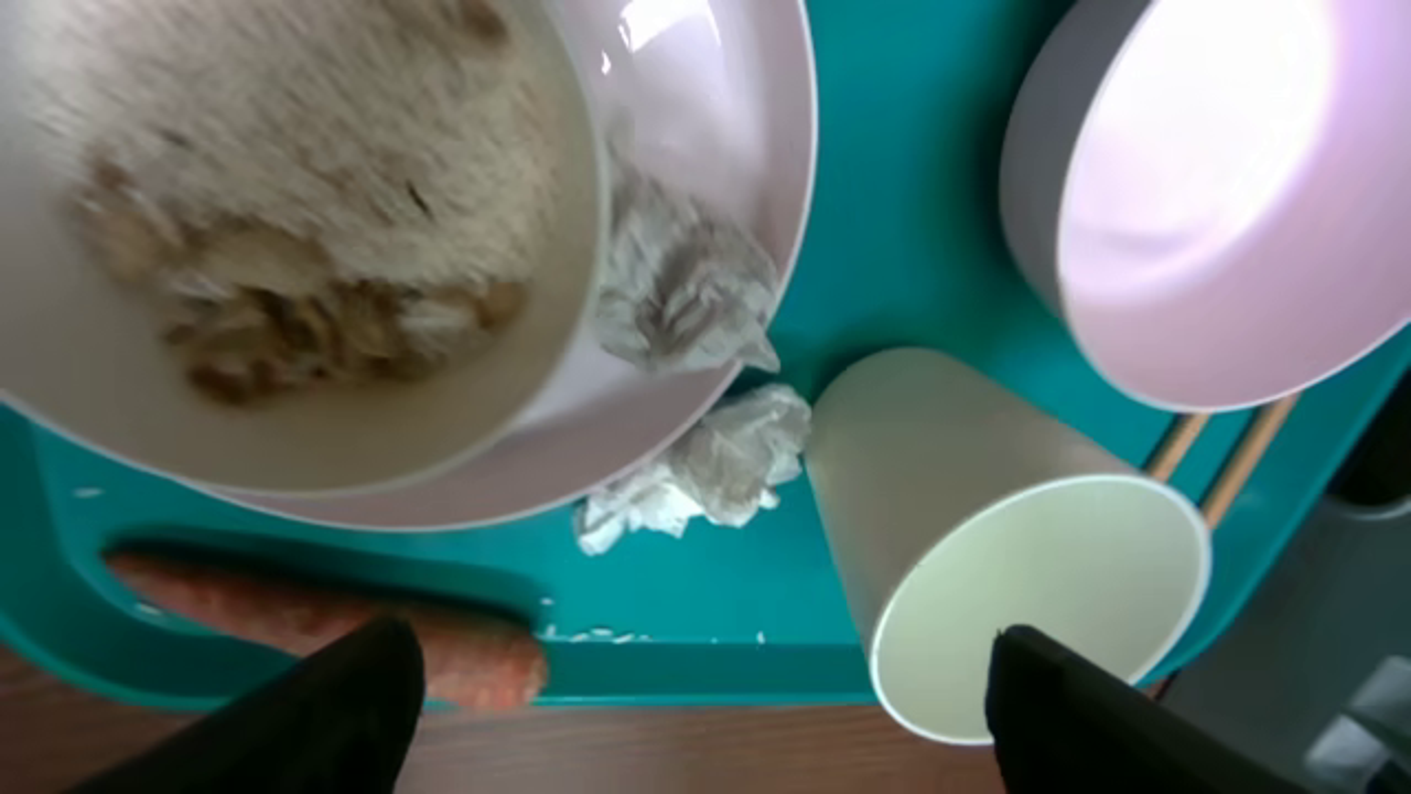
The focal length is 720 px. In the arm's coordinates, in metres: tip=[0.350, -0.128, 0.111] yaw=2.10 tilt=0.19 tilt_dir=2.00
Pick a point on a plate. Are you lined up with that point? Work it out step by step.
Plate: pixel (697, 65)
Going straight down, the gripper lands at: (638, 380)
Offset right in the picture ≈ 0.017 m
Offset up in the picture ≈ 0.067 m
Picture right, in the arm's axes = (cos(yaw), sin(yaw)) = (cos(2.10), sin(2.10)) = (-0.505, 0.863)
Picture up, in the arm's axes = (-sin(yaw), cos(yaw)) = (-0.863, -0.505)
Move = offset right × picture right + offset up × picture up = 0.017 × (-0.505, 0.863) + 0.067 × (-0.863, -0.505) = (-0.066, -0.019) m
Target = tip + move = (0.350, -0.128) + (-0.066, -0.019) = (0.284, -0.147) m
Length of the move = √((-0.066)² + (-0.019)²) = 0.069 m
Lined up (within 0.02 m)? 0.069 ≥ 0.02, so no
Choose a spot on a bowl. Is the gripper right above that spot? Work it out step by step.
Bowl: pixel (1207, 166)
Going straight down, the gripper lands at: (638, 380)
Offset right in the picture ≈ 0.161 m
Offset up in the picture ≈ 0.042 m
Picture right, in the arm's axes = (cos(yaw), sin(yaw)) = (cos(2.10), sin(2.10)) = (-0.505, 0.863)
Picture up, in the arm's axes = (-sin(yaw), cos(yaw)) = (-0.863, -0.505)
Move = offset right × picture right + offset up × picture up = 0.161 × (-0.505, 0.863) + 0.042 × (-0.863, -0.505) = (-0.118, 0.118) m
Target = tip + move = (0.350, -0.128) + (-0.118, 0.118) = (0.232, -0.010) m
Length of the move = √((-0.118)² + 0.118²) = 0.167 m
Lined up (within 0.02 m)? 0.167 ≥ 0.02, so no
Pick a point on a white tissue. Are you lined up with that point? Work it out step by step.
White tissue: pixel (713, 477)
Going straight down, the gripper lands at: (638, 380)
Offset right in the picture ≈ 0.018 m
Offset up in the picture ≈ -0.029 m
Picture right, in the arm's axes = (cos(yaw), sin(yaw)) = (cos(2.10), sin(2.10)) = (-0.505, 0.863)
Picture up, in the arm's axes = (-sin(yaw), cos(yaw)) = (-0.863, -0.505)
Move = offset right × picture right + offset up × picture up = 0.018 × (-0.505, 0.863) + (-0.029) × (-0.863, -0.505) = (0.016, 0.030) m
Target = tip + move = (0.350, -0.128) + (0.016, 0.030) = (0.366, -0.098) m
Length of the move = √(0.016² + 0.030²) = 0.034 m
Lined up (within 0.02 m)? 0.034 ≥ 0.02, so no
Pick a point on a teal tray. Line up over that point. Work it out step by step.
Teal tray: pixel (909, 279)
Going straight down, the gripper lands at: (638, 380)
Offset right in the picture ≈ 0.079 m
Offset up in the picture ≈ 0.013 m
Picture right, in the arm's axes = (cos(yaw), sin(yaw)) = (cos(2.10), sin(2.10)) = (-0.505, 0.863)
Picture up, in the arm's axes = (-sin(yaw), cos(yaw)) = (-0.863, -0.505)
Move = offset right × picture right + offset up × picture up = 0.079 × (-0.505, 0.863) + 0.013 × (-0.863, -0.505) = (-0.051, 0.062) m
Target = tip + move = (0.350, -0.128) + (-0.051, 0.062) = (0.299, -0.066) m
Length of the move = √((-0.051)² + 0.062²) = 0.080 m
Lined up before moving (within 0.02 m)? 0.080 ≥ 0.02, so no
